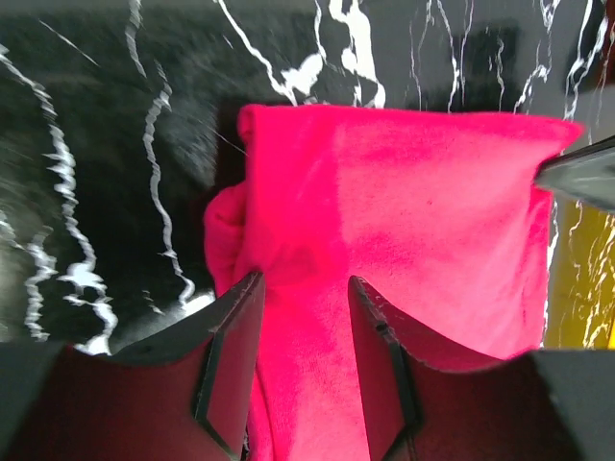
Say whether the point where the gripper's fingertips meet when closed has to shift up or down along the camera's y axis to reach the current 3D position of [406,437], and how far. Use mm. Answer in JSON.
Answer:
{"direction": "down", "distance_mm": 16}

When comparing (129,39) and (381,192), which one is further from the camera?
(381,192)

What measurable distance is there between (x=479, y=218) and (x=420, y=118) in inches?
2.95

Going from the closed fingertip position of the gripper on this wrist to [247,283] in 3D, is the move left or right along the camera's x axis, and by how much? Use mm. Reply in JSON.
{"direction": "left", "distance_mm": 19}

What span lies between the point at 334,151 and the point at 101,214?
85 millimetres

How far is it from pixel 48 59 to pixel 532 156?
23.9cm

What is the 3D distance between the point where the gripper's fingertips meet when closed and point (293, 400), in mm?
56

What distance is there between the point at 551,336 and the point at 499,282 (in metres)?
0.173

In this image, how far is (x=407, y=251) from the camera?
0.603 feet

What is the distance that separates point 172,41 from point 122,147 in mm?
38

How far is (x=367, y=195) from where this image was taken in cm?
16.0

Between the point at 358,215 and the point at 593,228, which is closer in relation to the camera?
the point at 358,215

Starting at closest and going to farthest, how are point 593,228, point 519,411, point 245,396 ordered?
point 519,411, point 245,396, point 593,228

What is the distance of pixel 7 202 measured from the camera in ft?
0.358

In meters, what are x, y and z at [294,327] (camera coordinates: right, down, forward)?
(-0.006, 0.040, 0.158)

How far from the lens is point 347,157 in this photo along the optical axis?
14.8 cm

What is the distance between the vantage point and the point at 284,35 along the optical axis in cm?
14.1

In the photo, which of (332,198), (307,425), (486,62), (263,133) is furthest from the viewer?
(486,62)

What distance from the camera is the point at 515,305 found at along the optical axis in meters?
0.259

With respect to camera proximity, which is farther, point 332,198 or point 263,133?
point 332,198

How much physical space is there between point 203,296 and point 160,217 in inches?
1.45

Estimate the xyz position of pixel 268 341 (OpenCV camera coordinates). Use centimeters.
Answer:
(-1.7, 4.4, 15.4)

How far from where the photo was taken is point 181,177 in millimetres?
134

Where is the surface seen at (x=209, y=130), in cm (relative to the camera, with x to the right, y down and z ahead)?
(-3.6, -3.8, 13.5)

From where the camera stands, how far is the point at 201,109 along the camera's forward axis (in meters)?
0.132

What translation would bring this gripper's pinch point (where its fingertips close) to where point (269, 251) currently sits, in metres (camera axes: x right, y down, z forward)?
(-0.013, -0.013, -0.007)

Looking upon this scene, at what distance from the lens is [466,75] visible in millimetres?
199
